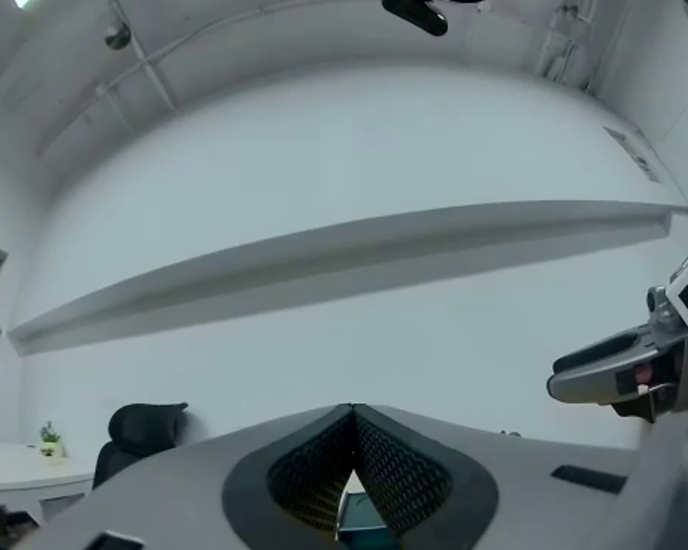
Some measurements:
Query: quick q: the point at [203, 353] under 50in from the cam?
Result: Yes
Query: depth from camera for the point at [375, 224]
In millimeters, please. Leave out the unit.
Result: 643
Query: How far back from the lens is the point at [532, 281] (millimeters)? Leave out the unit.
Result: 651
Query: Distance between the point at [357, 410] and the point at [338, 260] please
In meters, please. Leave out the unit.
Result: 0.670
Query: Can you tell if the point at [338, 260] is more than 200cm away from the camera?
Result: No
